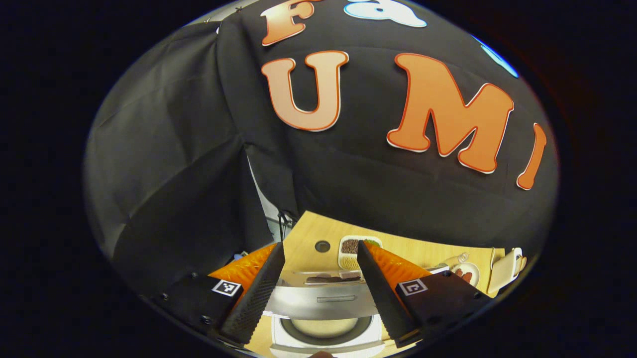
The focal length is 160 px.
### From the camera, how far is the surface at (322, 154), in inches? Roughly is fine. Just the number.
23

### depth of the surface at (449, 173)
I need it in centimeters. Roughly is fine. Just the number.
34

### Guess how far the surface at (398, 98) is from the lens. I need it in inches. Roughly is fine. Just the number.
12

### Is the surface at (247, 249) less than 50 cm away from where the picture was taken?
No.

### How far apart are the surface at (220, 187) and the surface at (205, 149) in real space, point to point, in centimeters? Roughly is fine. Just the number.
23

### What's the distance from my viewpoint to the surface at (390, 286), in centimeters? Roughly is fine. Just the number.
7

